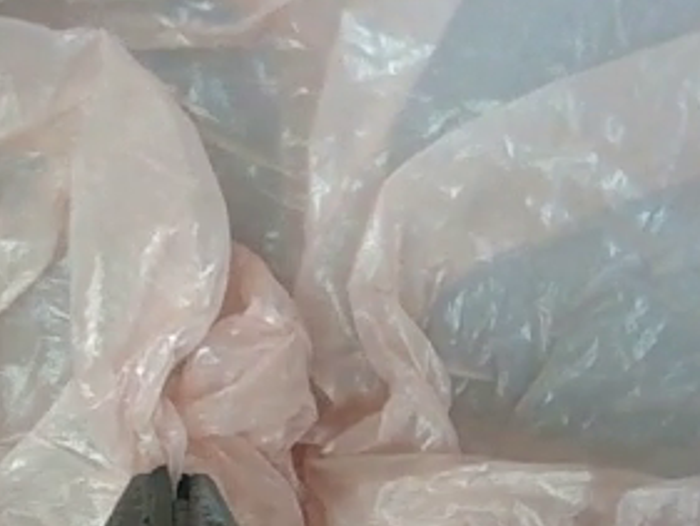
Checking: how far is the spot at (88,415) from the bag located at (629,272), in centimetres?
9.7 cm
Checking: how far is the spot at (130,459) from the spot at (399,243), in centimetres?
6.1 cm
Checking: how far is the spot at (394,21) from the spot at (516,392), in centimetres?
6.7 cm
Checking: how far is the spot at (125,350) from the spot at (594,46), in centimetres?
9.7 cm
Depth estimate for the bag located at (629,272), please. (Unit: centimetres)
19.7 cm
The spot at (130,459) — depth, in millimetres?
157 mm
